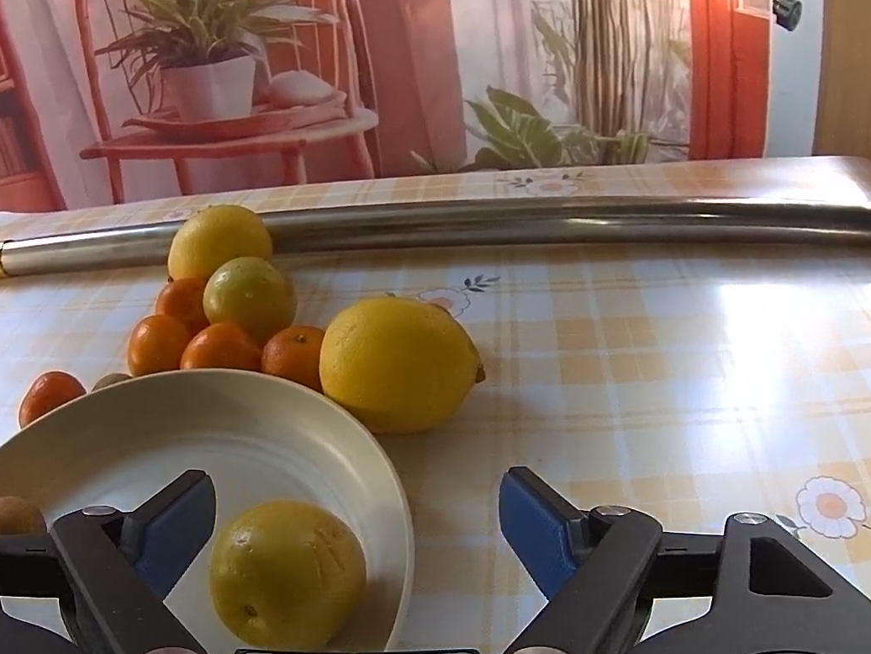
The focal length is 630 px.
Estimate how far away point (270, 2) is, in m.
0.69
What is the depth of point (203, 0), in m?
0.71
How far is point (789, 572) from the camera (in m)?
0.07
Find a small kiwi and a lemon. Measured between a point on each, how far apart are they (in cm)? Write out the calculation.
Small kiwi: at (9, 513), depth: about 21.7 cm
Lemon: at (397, 360), depth: about 23.1 cm
Offset across the image: about 16.5 cm
Depth offset = 23.1 - 21.7 = 1.4 cm
Total distance = sqrt(offset across the image^2 + depth offset^2) = sqrt(16.5^2 + 1.4^2) = 16.6 cm
